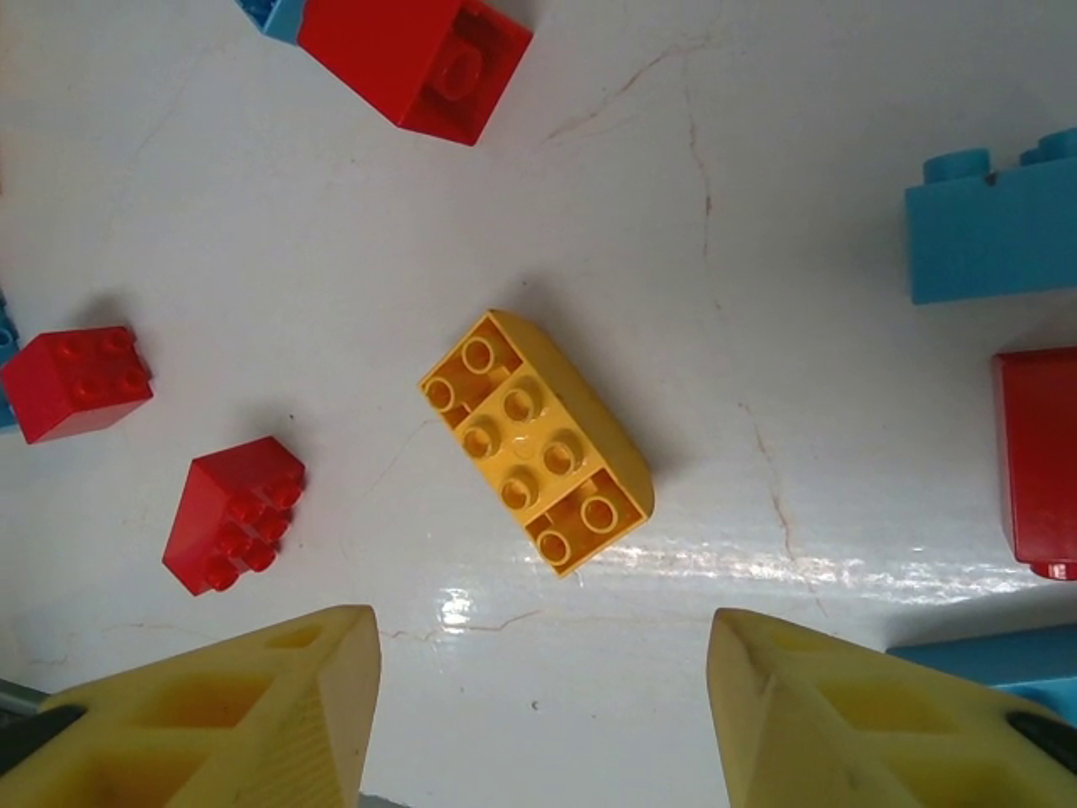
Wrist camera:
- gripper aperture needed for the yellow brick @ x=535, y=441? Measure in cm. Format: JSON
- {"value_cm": 3.6}
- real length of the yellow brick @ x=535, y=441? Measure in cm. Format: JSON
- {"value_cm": 6.2}
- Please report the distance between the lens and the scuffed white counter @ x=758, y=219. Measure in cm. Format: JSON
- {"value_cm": 14.7}
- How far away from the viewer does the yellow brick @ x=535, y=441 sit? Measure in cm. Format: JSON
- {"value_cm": 16.3}
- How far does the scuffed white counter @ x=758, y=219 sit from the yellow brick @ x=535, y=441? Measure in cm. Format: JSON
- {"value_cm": 7.3}
